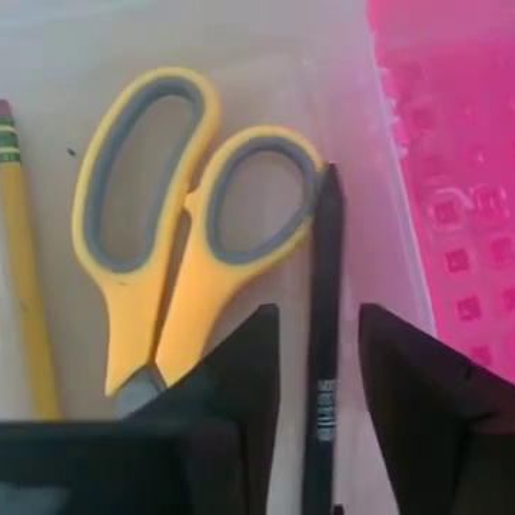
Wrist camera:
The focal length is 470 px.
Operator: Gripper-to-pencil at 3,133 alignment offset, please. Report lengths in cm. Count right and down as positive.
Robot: (-9.3, -4.1)
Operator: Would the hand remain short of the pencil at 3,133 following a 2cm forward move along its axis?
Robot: Yes
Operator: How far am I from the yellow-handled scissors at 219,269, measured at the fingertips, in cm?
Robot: 4.2
